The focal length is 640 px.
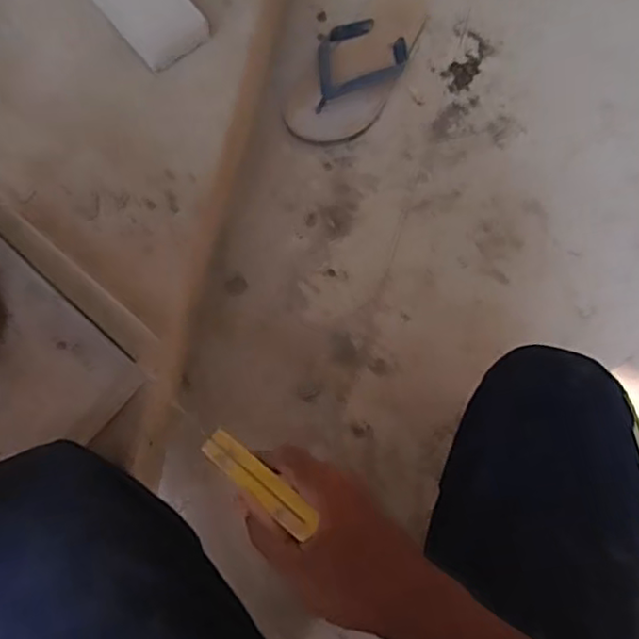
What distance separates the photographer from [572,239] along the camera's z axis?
2.845ft

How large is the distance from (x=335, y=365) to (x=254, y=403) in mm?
111

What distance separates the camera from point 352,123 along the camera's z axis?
0.864 m

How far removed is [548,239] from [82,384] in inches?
24.65

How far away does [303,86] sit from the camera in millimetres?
847

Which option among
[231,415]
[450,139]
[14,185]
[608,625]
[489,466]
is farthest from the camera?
[450,139]

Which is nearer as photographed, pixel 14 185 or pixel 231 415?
pixel 14 185

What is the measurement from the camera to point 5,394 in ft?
1.759

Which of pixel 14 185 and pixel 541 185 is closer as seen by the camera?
pixel 14 185

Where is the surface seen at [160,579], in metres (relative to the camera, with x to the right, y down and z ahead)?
(-0.116, 0.190, 0.463)

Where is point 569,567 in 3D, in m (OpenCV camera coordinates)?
(0.194, 0.193, 0.502)

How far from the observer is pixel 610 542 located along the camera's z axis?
1.623 ft

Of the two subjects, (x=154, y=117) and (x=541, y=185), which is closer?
(x=154, y=117)

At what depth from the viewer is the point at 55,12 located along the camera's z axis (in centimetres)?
69.7

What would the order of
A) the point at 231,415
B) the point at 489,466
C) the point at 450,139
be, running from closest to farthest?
the point at 489,466 < the point at 231,415 < the point at 450,139

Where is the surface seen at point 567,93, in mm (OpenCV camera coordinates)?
(346, -315, 908)

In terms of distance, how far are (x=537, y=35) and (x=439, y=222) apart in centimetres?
31.2

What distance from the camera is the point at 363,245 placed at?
2.762ft

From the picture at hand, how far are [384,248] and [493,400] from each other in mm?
316

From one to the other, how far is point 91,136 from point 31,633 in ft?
1.589

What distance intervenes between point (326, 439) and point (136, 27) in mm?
508

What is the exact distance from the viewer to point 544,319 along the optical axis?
83.5 centimetres

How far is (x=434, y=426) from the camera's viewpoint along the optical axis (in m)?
0.816
